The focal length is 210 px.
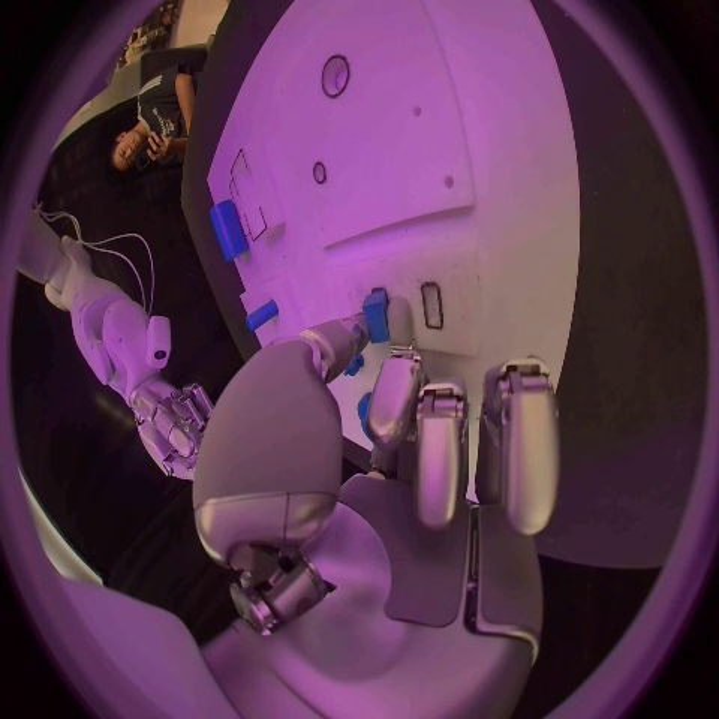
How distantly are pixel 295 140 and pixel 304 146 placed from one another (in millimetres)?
12

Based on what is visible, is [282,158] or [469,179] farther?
[282,158]

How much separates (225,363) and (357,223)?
1023 mm

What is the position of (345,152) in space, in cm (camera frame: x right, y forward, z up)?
(-1.1, 9.8, 10.2)

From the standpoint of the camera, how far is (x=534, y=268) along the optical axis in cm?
7.8

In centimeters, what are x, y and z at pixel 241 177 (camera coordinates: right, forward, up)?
(-11.6, 14.3, 14.1)

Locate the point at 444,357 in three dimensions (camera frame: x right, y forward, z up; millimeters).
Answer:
(57, 139, 3)

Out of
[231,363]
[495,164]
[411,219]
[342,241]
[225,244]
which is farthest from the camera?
[231,363]

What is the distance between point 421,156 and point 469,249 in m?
0.046

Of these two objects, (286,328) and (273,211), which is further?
(286,328)

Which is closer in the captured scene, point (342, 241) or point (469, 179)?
point (469, 179)

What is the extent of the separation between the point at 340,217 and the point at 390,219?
0.037 metres

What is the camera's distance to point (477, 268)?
9.7cm

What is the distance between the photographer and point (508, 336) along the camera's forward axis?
0.342 ft

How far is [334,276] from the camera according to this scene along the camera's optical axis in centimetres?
15.8

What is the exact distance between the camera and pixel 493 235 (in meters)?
0.084

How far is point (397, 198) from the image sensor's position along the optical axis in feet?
0.316

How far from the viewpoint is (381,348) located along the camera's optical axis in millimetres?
177

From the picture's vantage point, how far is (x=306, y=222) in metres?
0.148

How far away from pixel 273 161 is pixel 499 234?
179mm

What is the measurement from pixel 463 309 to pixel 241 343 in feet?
1.645

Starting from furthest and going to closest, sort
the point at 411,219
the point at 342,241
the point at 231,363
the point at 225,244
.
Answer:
the point at 231,363 → the point at 225,244 → the point at 342,241 → the point at 411,219

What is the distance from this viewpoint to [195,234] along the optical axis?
1.186ft
